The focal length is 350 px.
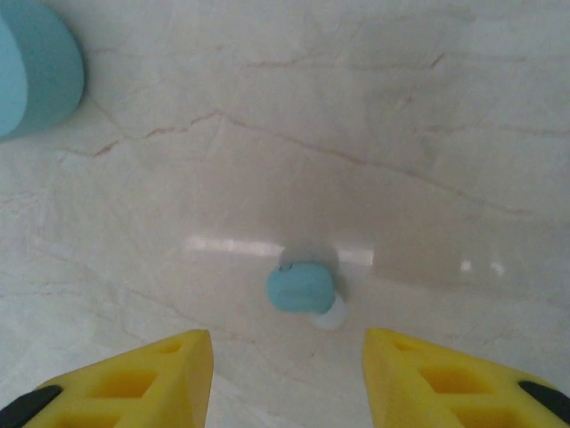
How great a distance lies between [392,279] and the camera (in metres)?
0.108

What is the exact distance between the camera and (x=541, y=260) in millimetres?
93

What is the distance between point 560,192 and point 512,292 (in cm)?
3.1

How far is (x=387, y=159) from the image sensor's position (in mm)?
95

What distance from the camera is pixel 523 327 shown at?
0.102m

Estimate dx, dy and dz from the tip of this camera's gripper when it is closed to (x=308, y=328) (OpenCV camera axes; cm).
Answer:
(0.8, 0.5, 3.2)

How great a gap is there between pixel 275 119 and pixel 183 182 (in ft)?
0.129

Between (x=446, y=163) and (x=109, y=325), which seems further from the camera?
(x=109, y=325)

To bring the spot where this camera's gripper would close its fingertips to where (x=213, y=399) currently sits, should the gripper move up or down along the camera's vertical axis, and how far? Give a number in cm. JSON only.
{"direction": "down", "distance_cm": 4.7}

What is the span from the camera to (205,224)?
121 millimetres

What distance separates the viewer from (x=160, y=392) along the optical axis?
0.061 meters

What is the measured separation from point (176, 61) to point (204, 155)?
28mm

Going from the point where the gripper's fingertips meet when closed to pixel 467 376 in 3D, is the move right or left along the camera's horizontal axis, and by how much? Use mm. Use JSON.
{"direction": "right", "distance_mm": 35}

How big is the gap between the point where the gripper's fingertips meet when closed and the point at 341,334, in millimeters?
36

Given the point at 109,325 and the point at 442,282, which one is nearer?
the point at 442,282

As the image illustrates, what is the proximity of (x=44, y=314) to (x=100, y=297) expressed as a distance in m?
0.042

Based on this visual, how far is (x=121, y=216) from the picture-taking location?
0.131m

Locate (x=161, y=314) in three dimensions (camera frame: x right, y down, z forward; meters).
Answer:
(-0.049, 0.041, 0.145)

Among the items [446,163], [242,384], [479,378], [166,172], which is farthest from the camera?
[242,384]

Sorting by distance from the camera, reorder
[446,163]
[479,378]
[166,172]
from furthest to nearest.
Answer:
[166,172] → [446,163] → [479,378]

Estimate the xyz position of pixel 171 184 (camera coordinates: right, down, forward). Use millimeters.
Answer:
(-37, -11, 119)

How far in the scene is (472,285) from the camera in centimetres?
10.1

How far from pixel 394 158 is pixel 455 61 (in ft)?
0.087

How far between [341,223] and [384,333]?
35 millimetres

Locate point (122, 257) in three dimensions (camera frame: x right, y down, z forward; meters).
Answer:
(-0.063, 0.017, 0.139)

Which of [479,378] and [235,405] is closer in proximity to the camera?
[479,378]

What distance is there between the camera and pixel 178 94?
0.105m
